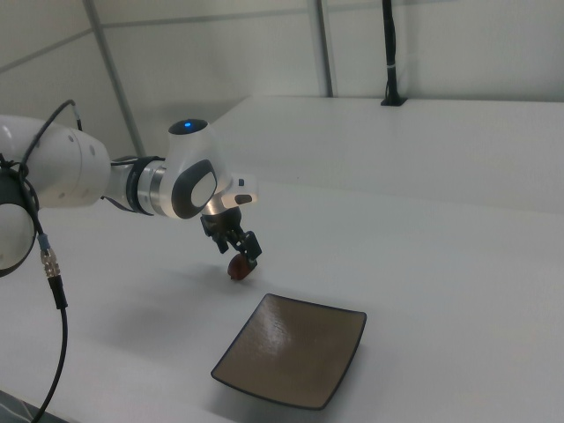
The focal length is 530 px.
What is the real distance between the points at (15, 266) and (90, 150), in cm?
19.0
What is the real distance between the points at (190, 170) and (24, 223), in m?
0.38
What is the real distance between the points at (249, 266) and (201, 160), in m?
0.29
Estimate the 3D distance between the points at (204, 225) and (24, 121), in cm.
54.5
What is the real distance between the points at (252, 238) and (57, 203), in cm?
44.9
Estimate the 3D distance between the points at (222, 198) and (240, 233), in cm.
10.2
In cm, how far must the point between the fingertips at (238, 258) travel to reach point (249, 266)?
5.2
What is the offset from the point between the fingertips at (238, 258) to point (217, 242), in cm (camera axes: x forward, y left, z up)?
-0.1, 4.6, 3.4
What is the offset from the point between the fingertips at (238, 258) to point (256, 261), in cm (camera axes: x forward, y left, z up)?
-4.5, -4.0, -0.2
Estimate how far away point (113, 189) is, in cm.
90.3
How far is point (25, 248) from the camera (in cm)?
56.0
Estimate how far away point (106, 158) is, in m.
0.72
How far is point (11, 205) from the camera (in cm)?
54.1
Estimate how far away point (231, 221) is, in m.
1.05
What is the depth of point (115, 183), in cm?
90.8
